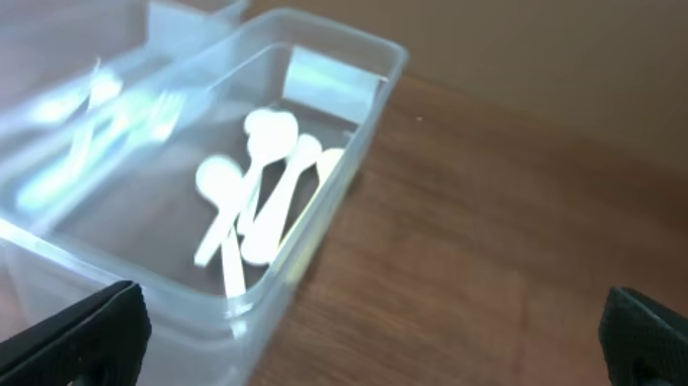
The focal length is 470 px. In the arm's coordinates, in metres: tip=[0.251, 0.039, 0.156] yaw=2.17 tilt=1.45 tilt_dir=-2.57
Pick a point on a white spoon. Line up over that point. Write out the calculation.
White spoon: pixel (260, 240)
Spot straight below the gripper: below the image
Gap right in the image ≈ -0.040 m
Gap up in the image ≈ 0.167 m
Image right, in the arm's axes = (cos(yaw), sin(yaw)) = (cos(2.17), sin(2.17)) = (-0.564, 0.826)
Image up, in the arm's axes = (-sin(yaw), cos(yaw)) = (-0.826, -0.564)
Move = gap right * image right + gap up * image up = -0.040 * (-0.564, 0.826) + 0.167 * (-0.826, -0.564) = (-0.115, -0.127) m
New position = tip + move = (0.251, 0.039) + (-0.115, -0.127) = (0.136, -0.088) m
Distance to move = sqrt((-0.115)^2 + (-0.127)^2) = 0.171 m
Lined up already (within 0.02 m)? 0.171 >= 0.02, so no
